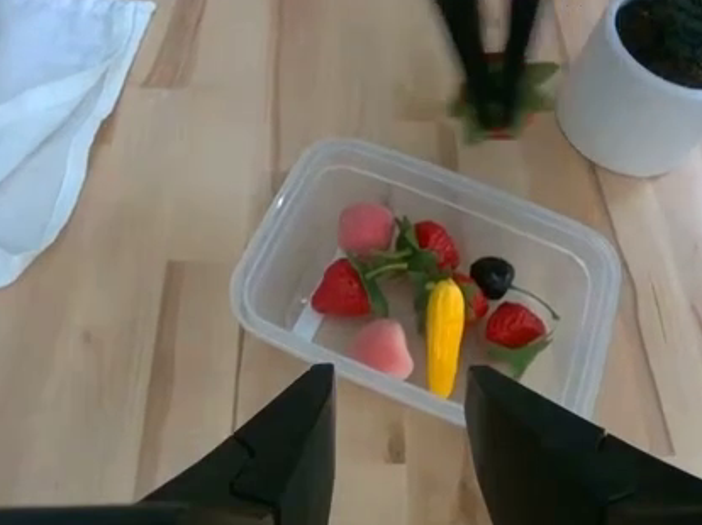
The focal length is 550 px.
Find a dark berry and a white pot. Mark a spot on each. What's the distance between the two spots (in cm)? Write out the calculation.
Dark berry: pixel (490, 275), depth ≈ 30.5 cm
White pot: pixel (663, 77), depth ≈ 33.4 cm
Gap in the image plane ≈ 16.6 cm
Depth gap = 33.4 − 30.5 = 2.9 cm
Straight-line distance = √(gap in the image plane² + depth gap²) = √(16.6² + 2.9²) = 16.9 cm
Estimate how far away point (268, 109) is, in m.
0.366
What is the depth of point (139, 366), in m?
0.285
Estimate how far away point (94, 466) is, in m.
0.263
